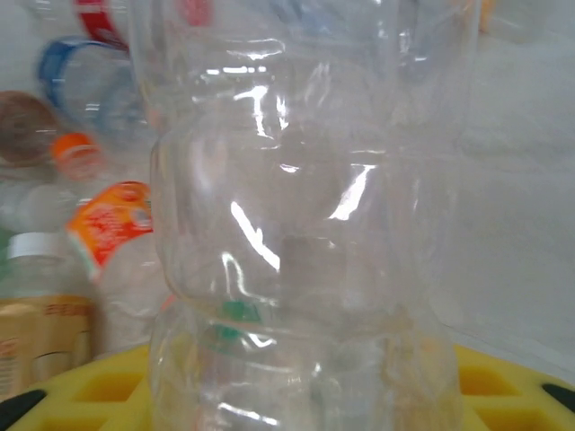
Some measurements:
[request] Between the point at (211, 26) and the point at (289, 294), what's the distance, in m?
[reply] approximately 0.220 m
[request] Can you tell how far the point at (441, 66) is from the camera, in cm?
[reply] approximately 22.9 cm
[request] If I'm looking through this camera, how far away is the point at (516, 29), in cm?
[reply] approximately 22.7 cm
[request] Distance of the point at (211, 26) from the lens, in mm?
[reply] approximately 280 mm
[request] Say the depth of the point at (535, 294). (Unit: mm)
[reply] approximately 187 mm
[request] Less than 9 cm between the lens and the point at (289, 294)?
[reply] nope
